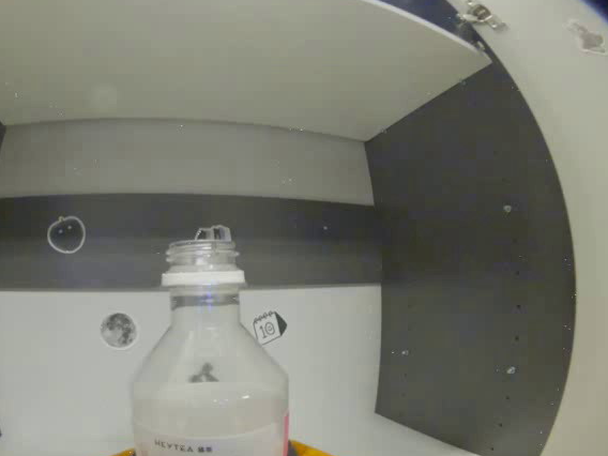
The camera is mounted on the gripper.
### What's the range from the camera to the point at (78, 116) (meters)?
0.306 m

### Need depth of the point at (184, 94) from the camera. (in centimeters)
32.0 cm

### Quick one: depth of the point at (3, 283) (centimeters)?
23.7 cm

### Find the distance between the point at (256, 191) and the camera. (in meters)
0.388 m

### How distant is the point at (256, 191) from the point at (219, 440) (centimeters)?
32.5 cm

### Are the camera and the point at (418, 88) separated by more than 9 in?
Yes

